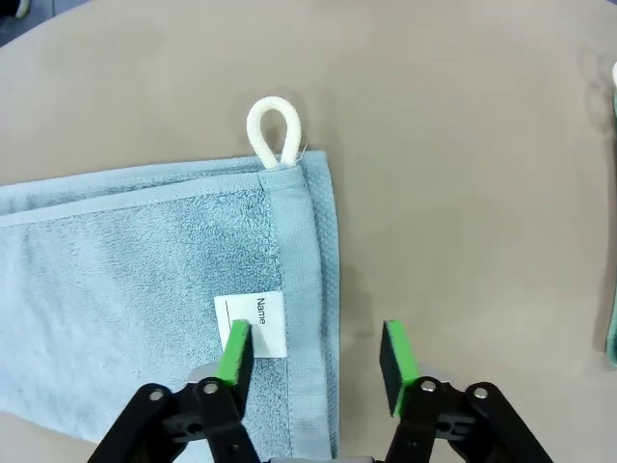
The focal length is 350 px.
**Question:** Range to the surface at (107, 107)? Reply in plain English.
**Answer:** From the lens, the surface at (107, 107) is about 154 mm away.

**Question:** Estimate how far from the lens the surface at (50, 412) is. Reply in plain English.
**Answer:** The surface at (50, 412) is at a depth of 199 mm.

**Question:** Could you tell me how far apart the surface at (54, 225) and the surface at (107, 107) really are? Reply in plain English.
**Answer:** The vector from the surface at (54, 225) to the surface at (107, 107) has a length of 76 mm.

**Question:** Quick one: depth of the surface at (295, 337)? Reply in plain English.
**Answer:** As far as I can tell, the surface at (295, 337) is 164 mm from the camera.

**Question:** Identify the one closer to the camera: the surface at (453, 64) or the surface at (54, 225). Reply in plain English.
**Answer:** Of the surface at (453, 64) and the surface at (54, 225), the shallower in depth is the surface at (453, 64).

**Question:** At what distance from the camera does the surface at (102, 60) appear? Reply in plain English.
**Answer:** From where the picture was taken, the surface at (102, 60) is about 150 mm away.

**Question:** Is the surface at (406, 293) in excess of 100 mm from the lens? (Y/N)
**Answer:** Y

